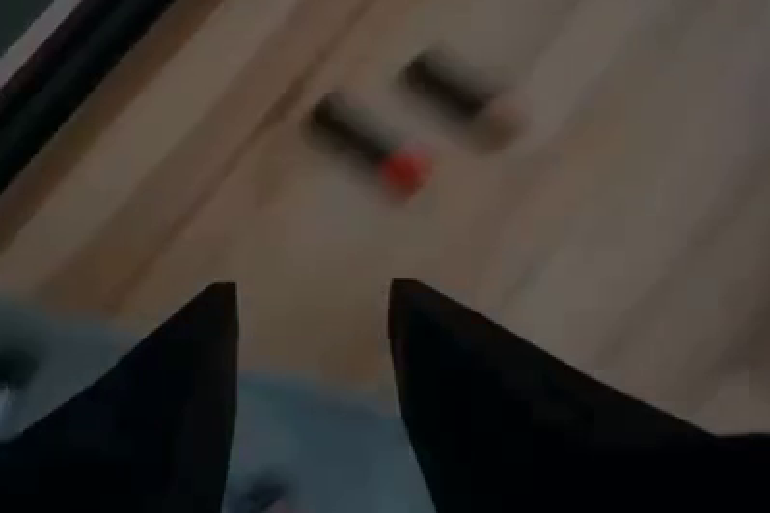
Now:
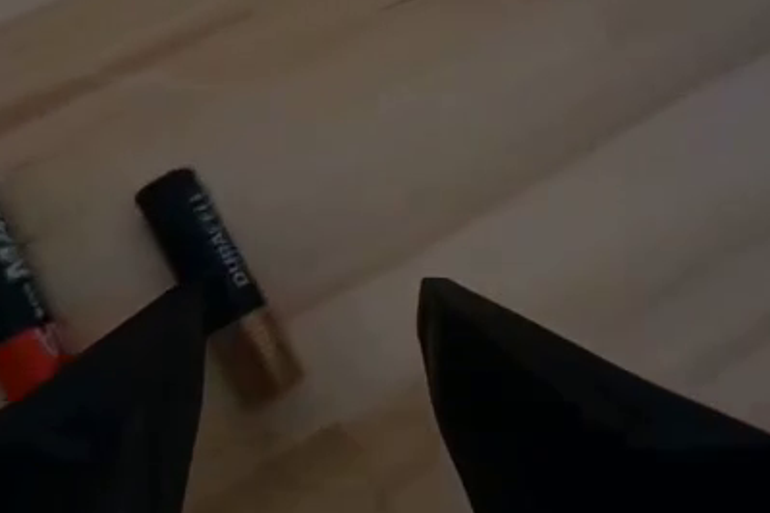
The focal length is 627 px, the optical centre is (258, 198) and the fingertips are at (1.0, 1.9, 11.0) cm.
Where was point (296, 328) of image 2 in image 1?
[514, 100]
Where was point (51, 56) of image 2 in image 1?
[321, 22]
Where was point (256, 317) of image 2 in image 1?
[494, 100]
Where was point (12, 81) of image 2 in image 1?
[310, 43]
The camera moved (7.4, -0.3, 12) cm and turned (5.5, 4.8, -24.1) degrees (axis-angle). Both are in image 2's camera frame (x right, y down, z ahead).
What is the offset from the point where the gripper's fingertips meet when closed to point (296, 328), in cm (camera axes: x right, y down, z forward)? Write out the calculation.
Match in image 1: (514, 100)
Lens distortion: small
Without the rotation = (514, 100) rotated by (-5.5, -4.8, 24.1) degrees = (460, 260)
Shift in x = 460 − 296 = 164 px
Pixels from centre = 460 − 258 = 202 px
Depth = (focal length × move right − pixels from centre × move ahead) / shift = (627 × 7.4 − 202 × 12) / 164 = (4639.8 − 2424) / 164 = 2215.8 / 164 = 13.5 cm
Right of the camera = (x − centre x) × depth / focal length = (296 − 258) × 13.5 / 627 = 0.8 cm
Down from the camera = (y − centre y) × depth / focal length = (328 − 198) × 13.5 / 627 = 2.8 cm
Offset = (right, down, depth) − fingertips = (0.8, 2.8, 13.5) − (1.0, 1.9, 11.0) = (-0.2, 0.9, 2.5) cm
Between the fingers? no
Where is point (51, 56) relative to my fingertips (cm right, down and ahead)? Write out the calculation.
Match in image 1: (321, 22)
Lens distortion: small
Without the rotation = (321, 22) rotated by (-5.5, -4.8, 24.1) degrees = (321, 114)
Shift in x = 321 − 51 = 270 px
Pixels from centre = 321 − 258 = 63 px
Depth = (focal length × move right − pixels from centre × move ahead) / shift = (627 × 7.4 − 63 × 12) / 270 = (4639.8 − 756) / 270 = 3883.8 / 270 = 14.4 cm
Right of the camera = (x − centre x) × depth / focal length = (51 − 258) × 14.4 / 627 = -4.8 cm
Down from the camera = (y − centre y) × depth / focal length = (56 − 198) × 14.4 / 627 = -3.3 cm
Offset = (right, down, depth) − fingertips = (-4.8, -3.3, 14.4) − (1.0, 1.9, 11.0) = (-5.8, -5.2, 3.4) cm
Between the fingers? no
